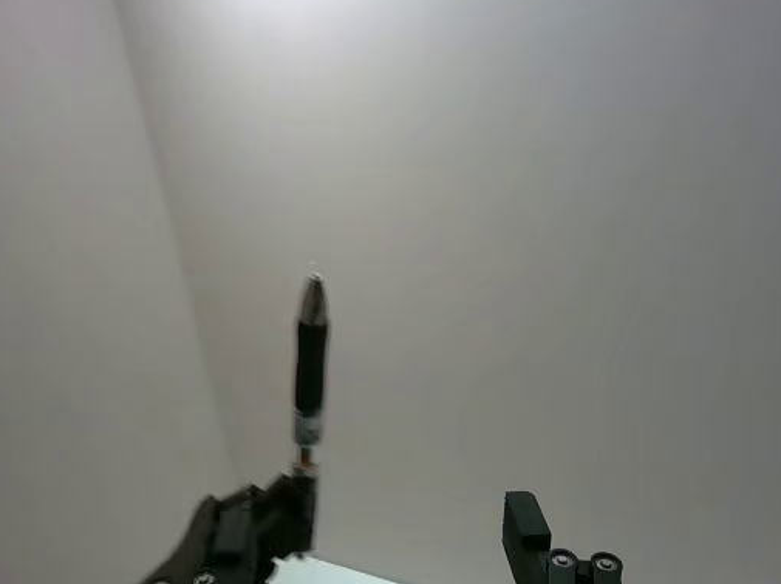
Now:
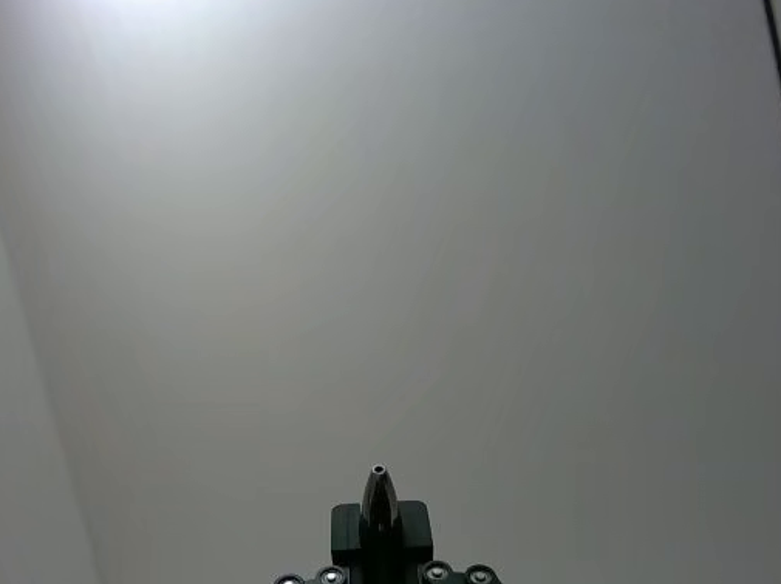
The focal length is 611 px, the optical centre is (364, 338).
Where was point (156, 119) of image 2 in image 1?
[282, 38]
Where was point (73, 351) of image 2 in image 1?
[208, 259]
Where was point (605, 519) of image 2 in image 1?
[690, 422]
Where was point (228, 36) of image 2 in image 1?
out of view
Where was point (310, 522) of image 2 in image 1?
[410, 417]
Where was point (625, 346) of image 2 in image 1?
[722, 250]
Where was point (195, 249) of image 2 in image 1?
[314, 162]
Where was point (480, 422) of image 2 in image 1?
[572, 325]
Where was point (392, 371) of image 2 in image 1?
[490, 276]
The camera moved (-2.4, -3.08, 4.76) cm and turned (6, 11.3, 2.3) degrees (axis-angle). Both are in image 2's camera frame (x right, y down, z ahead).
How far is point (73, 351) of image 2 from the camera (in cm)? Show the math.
Same point in image 1: (208, 259)
Lens distortion: small
Corrected for the turn = (208, 259) rotated by (-6, -11.3, -2.3) degrees = (71, 329)
Disparity in y = 329 - 351 = -22 px
Pixels from centre = 329 - 338 = -9 px
Depth = (focal length · move down - pixels from centre · move ahead) / disparity = (611 · (-3.08) - (-9) · 4.76) / (-22) = (-1881.88 - (-42.84)) / (-22) = -1839.04 / (-22) = 83.6 cm
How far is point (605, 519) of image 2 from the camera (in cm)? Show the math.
Same point in image 1: (690, 422)
Lens distortion: small
Corrected for the turn = (690, 422) rotated by (-6, -11.3, -2.3) degrees = (557, 469)
Disparity in y = 469 - 519 = -50 px
Pixels from centre = 469 - 338 = 131 px
Depth = (focal length · move down - pixels from centre · move ahead) / disparity = (611 · (-3.08) - 131 · 4.76) / (-50) = (-1881.88 - 623.56) / (-50) = -2505.44 / (-50) = 50.1 cm
